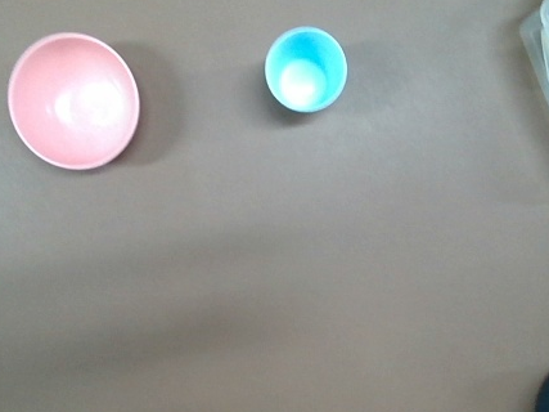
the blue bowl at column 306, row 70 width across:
3.2 inches
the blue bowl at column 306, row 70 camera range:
21.5 inches
